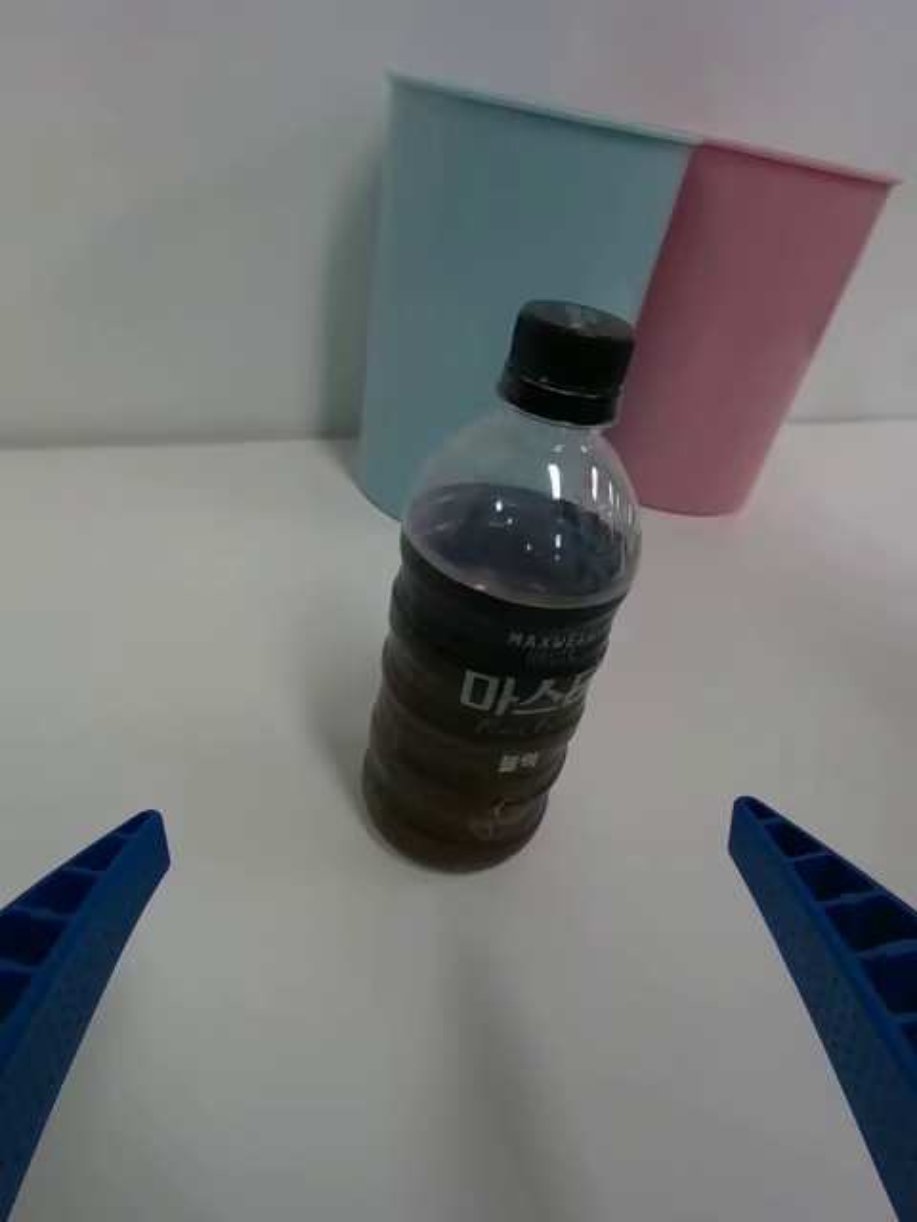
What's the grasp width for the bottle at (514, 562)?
62 mm
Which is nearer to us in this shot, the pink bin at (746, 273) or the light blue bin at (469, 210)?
the light blue bin
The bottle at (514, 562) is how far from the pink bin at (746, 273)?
347 mm
